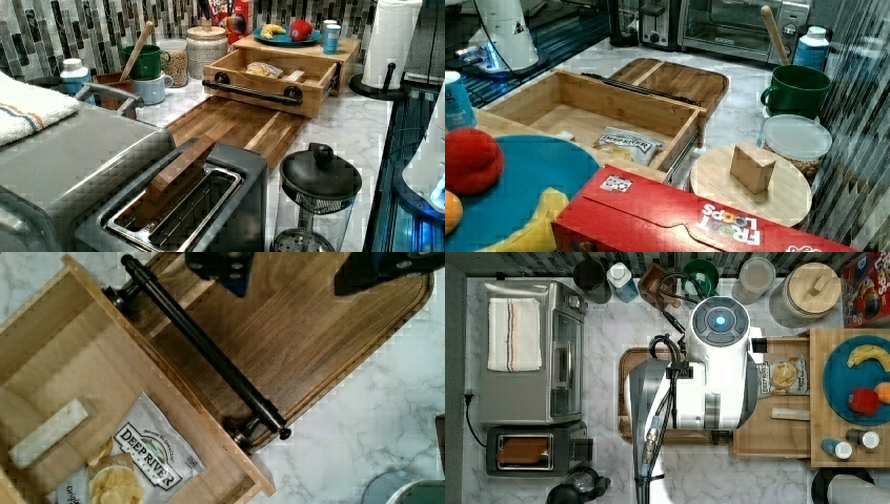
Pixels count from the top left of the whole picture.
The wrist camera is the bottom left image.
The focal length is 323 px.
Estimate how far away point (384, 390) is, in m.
0.450
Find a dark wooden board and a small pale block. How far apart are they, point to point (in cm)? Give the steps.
Dark wooden board: at (315, 341), depth: about 45.0 cm
Small pale block: at (48, 434), depth: about 42.1 cm
Gap across the image: about 37.5 cm
Depth gap = 45.0 - 42.1 = 2.9 cm
Straight-line distance = sqrt(gap across the image^2 + depth gap^2) = sqrt(37.5^2 + 2.9^2) = 37.6 cm
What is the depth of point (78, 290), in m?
0.434
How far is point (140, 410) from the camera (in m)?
0.431
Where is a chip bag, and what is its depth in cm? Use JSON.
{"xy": [130, 461], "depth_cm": 41.0}
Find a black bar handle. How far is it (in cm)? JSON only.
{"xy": [210, 351], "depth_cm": 39.0}
